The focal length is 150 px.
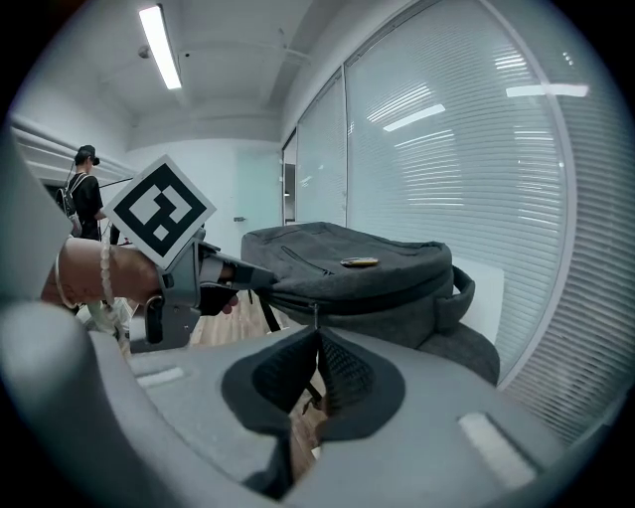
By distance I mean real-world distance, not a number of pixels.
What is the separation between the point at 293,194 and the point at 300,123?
132.3 centimetres

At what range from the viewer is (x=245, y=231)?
268.5 cm

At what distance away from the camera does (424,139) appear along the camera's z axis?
48.5 cm

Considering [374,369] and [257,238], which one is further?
[257,238]

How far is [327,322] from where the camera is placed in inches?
5.47

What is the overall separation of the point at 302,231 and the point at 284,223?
8.670 feet

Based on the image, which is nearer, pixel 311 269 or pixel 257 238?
pixel 311 269

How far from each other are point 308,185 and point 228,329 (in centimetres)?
175.6

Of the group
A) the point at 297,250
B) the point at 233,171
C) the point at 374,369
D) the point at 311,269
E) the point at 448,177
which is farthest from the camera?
the point at 233,171

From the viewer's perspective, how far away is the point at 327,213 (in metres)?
1.302

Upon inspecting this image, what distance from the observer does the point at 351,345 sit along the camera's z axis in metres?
0.072

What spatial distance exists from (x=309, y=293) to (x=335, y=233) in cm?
35.3

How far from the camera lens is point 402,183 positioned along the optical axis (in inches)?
25.10

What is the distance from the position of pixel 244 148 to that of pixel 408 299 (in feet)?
10.992

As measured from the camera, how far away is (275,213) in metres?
2.855

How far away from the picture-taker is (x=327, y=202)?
1.286 meters

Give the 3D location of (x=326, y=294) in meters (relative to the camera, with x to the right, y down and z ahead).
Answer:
(0.008, 0.036, 0.129)

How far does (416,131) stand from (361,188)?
46.2 cm

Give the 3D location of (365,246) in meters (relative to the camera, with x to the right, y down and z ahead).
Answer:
(0.125, -0.021, 0.382)

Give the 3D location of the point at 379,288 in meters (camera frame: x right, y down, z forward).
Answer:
(0.050, 0.029, 0.116)

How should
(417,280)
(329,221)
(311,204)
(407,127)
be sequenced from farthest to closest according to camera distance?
(311,204) > (329,221) > (407,127) > (417,280)

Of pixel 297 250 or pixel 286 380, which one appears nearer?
pixel 286 380

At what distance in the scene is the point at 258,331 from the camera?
1325 millimetres
